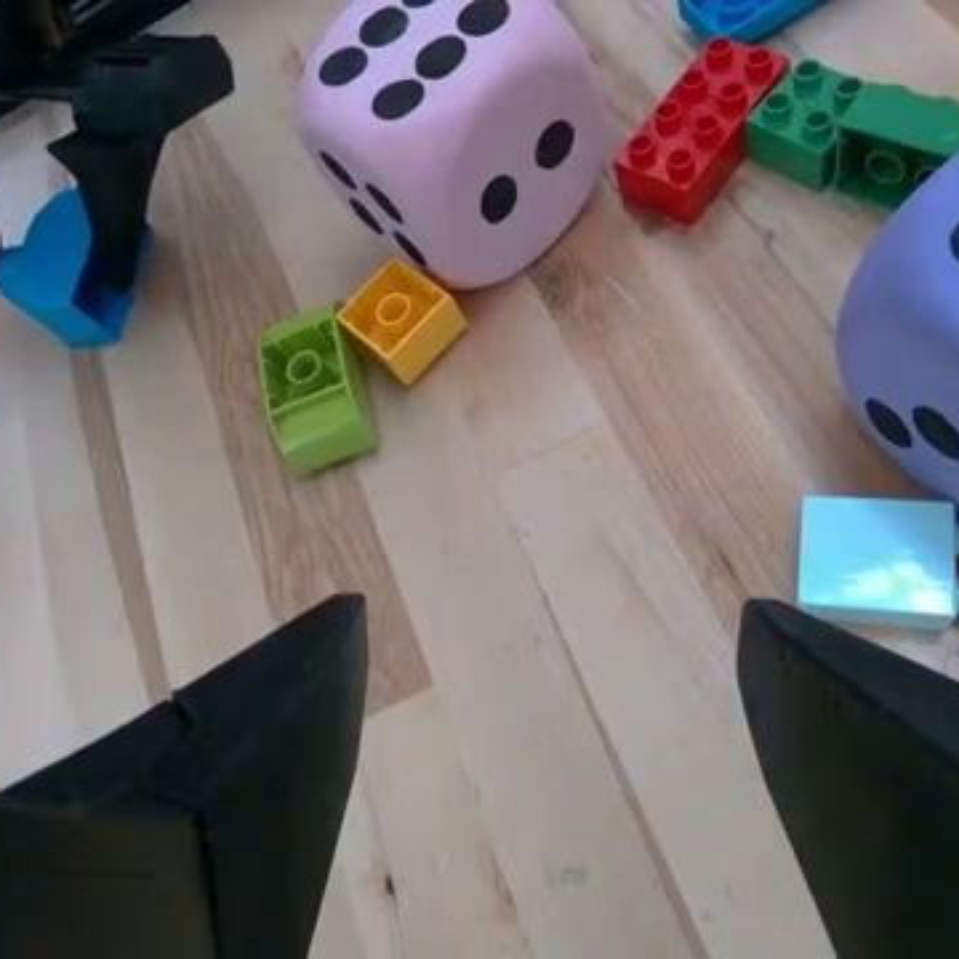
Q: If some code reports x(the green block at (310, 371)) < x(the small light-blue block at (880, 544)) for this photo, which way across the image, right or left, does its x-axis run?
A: right
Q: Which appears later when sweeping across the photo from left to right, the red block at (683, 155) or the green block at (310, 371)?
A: the red block
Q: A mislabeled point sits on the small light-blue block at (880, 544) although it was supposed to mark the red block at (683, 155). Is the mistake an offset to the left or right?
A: right
